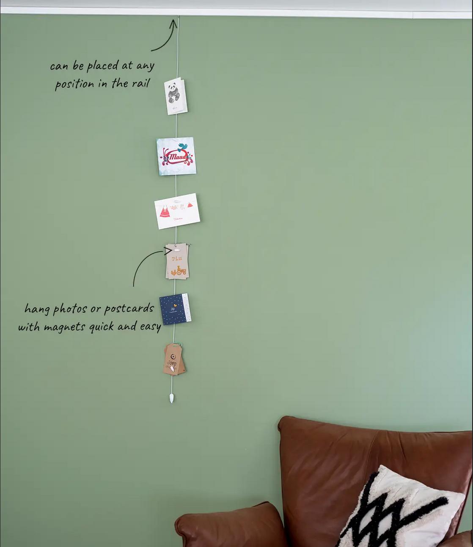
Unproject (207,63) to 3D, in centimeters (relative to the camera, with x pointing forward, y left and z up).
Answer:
(201, 12, 89)

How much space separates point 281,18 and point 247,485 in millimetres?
1958

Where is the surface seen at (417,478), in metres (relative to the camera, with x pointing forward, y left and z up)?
(1.61, -0.61, -0.69)

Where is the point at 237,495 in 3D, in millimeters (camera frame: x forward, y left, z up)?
(1971, -4, -918)

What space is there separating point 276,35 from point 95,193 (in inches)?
40.0

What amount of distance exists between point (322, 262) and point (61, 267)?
1.09 metres

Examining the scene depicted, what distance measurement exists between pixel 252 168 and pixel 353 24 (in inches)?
29.4

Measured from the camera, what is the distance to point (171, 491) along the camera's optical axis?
6.46 feet

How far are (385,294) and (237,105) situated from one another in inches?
39.7

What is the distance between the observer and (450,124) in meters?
1.99

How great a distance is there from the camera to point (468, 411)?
1897 millimetres

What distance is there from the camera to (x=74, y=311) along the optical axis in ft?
6.55

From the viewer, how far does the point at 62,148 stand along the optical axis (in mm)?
2014

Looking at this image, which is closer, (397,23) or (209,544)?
(209,544)

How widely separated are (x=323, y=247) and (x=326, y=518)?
102 cm

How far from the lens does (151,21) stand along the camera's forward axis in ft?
6.62

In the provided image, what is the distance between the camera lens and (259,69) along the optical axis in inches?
79.2

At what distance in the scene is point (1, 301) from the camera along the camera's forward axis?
2.00 metres

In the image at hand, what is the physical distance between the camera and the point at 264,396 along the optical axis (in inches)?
78.0

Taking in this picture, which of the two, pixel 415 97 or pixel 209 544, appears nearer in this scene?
pixel 209 544
